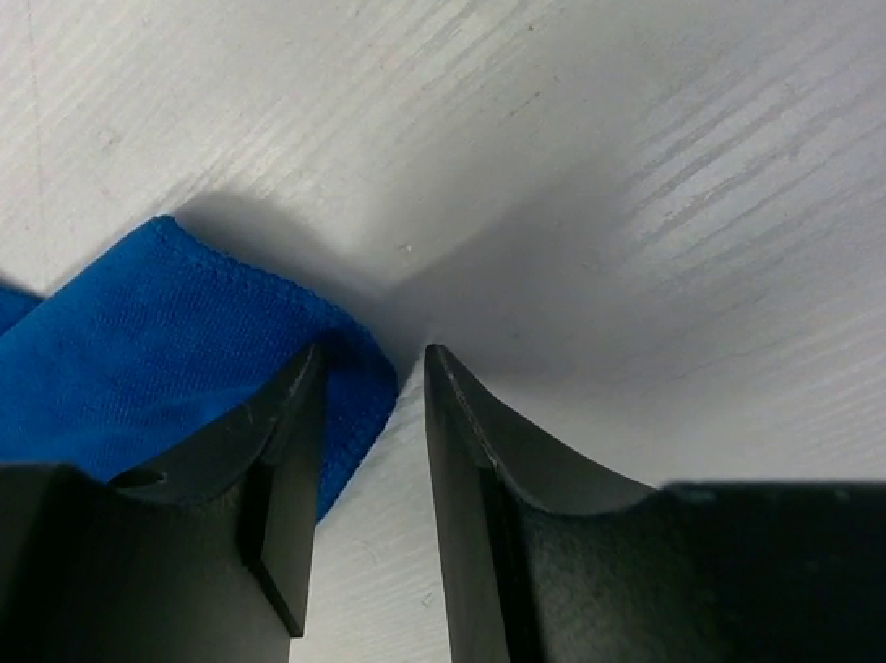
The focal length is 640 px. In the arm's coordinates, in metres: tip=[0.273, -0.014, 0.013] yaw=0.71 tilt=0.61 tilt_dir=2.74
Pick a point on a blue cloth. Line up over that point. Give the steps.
Blue cloth: at (98, 375)
Going straight down, the gripper lands at: (376, 357)
Error right in the image ≈ -0.073 m
Error up in the image ≈ -0.011 m
Image right, in the arm's axes = (cos(yaw), sin(yaw)) = (cos(0.71), sin(0.71)) = (0.758, 0.652)
Image up, in the arm's axes = (-sin(yaw), cos(yaw)) = (-0.652, 0.758)
Move = error right × image right + error up × image up = -0.073 × (0.758, 0.652) + (-0.011) × (-0.652, 0.758) = (-0.048, -0.056) m
Goal = tip + move = (0.273, -0.014) + (-0.048, -0.056) = (0.225, -0.070) m
Distance to move = √((-0.048)² + (-0.056)²) = 0.074 m
Already lined up (within 0.02 m)? 0.074 ≥ 0.02, so no
